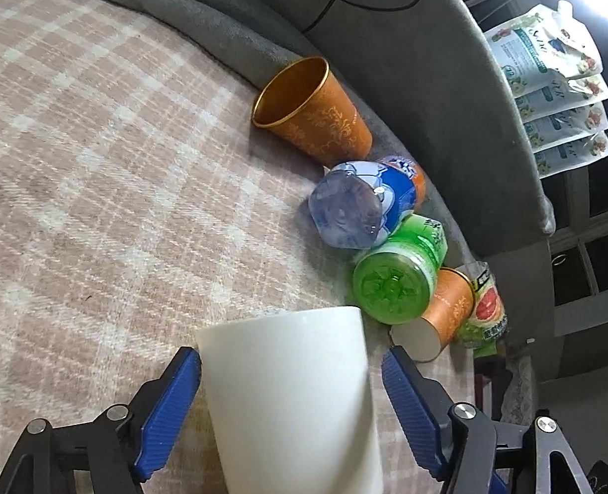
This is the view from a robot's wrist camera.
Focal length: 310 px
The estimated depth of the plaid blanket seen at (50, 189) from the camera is 10.4 centimetres.
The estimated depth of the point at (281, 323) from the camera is 9.8 centimetres.
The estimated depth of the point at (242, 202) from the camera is 19.2 centimetres.
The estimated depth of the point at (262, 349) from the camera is 9.6 centimetres.
